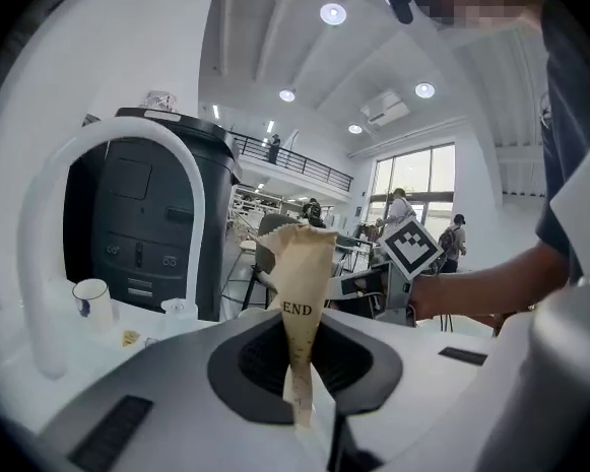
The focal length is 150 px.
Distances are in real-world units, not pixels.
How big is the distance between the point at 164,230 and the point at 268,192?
6018 mm

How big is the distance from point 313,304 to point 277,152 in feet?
20.948

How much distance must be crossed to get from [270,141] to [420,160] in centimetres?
556.1

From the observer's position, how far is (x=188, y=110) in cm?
180.9

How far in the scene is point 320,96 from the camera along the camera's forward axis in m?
4.114

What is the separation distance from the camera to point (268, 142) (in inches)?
210.92

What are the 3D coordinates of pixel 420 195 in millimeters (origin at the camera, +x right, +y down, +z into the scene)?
(3956, -1262, 3921)

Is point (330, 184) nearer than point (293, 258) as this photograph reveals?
No

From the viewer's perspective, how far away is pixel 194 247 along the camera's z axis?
0.665ft

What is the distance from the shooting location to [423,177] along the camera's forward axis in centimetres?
386.4

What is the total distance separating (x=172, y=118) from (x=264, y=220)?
0.498 metres

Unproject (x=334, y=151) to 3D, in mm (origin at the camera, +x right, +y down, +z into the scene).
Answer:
(1698, -3628, 5966)

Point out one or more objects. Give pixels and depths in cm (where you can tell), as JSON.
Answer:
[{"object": "cup", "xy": [92, 296]}, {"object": "brown paper toothbrush packet", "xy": [300, 276], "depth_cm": 7.7}]

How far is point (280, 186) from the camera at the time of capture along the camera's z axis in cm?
593.8

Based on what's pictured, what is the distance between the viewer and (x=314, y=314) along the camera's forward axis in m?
0.077

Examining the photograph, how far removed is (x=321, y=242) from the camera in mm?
77

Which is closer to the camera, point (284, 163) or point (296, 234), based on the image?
point (296, 234)

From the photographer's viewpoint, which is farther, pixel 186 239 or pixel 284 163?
pixel 284 163
